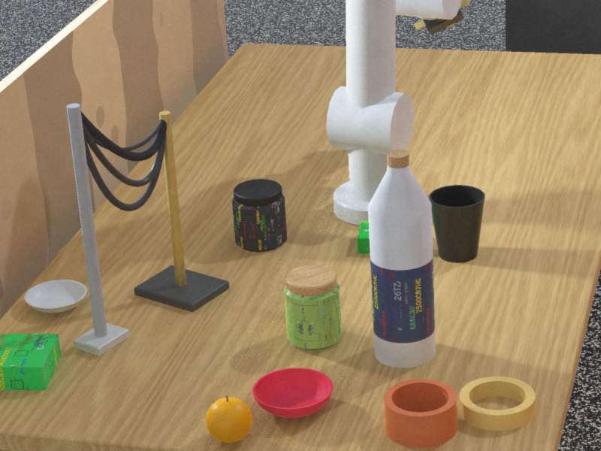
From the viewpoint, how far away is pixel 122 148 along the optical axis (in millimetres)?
2460

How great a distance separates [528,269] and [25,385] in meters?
0.807

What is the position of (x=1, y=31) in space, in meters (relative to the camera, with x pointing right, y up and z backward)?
(-1.058, 0.685, -5.994)

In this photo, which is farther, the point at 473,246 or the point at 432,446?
the point at 473,246

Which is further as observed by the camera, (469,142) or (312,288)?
(469,142)

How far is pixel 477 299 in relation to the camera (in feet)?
8.457

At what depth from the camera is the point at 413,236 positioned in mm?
2318

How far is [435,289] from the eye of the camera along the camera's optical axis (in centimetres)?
261.5

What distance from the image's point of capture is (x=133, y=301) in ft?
8.652

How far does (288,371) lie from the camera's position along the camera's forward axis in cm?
235.6

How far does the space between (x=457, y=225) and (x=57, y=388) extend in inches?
26.92

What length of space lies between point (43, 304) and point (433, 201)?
637 millimetres

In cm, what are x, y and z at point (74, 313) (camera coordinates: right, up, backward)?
(-34.8, -13.6, -261.2)

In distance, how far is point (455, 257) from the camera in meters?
2.690

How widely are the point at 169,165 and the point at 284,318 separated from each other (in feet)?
0.947

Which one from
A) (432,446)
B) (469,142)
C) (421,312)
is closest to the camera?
(432,446)

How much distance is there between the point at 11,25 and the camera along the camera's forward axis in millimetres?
6051
